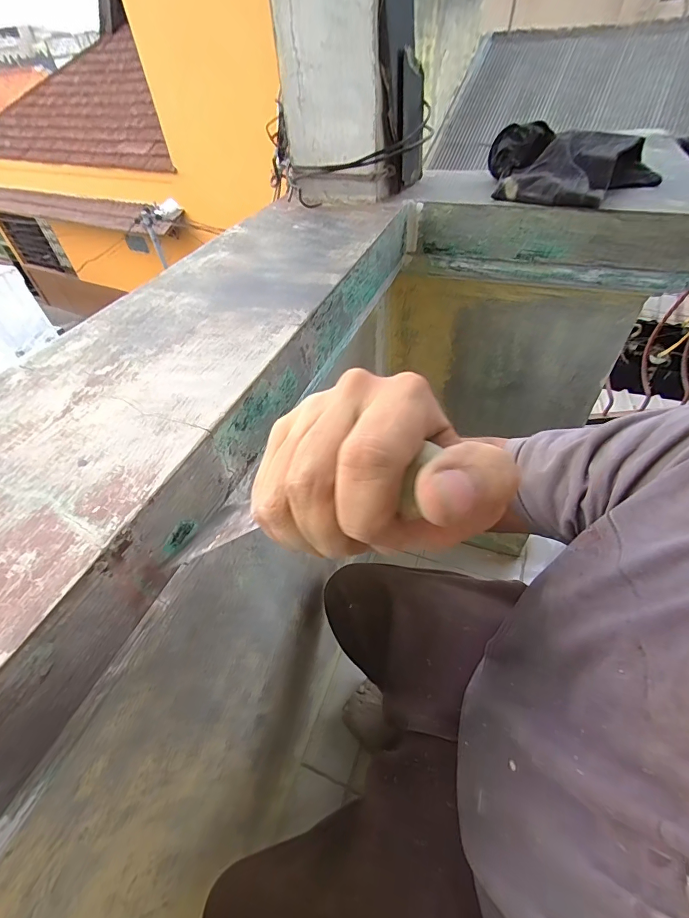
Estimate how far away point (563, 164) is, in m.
0.567
